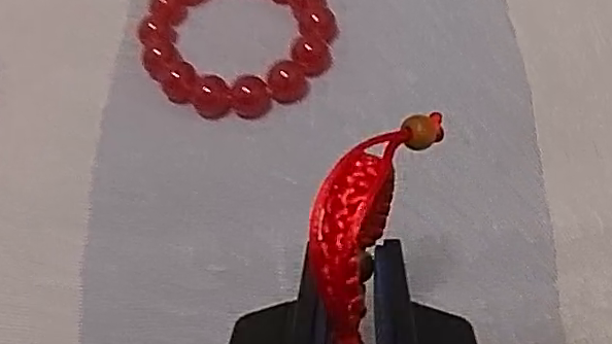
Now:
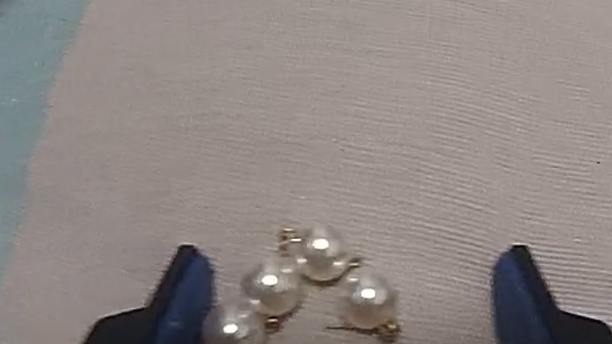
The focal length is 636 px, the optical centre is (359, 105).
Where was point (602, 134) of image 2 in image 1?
[11, 274]
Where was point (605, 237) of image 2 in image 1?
[8, 343]
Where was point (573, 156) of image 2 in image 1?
out of view
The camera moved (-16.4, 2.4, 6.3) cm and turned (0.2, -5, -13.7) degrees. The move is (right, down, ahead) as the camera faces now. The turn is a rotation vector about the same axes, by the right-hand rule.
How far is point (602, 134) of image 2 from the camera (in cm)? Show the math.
Same point in image 1: (11, 274)
Lens distortion: too large to triangulate
Estimated depth ≈ 13.2 cm
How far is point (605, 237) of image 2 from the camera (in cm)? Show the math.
Same point in image 1: (8, 343)
Lens distortion: too large to triangulate
Estimated depth ≈ 12.0 cm
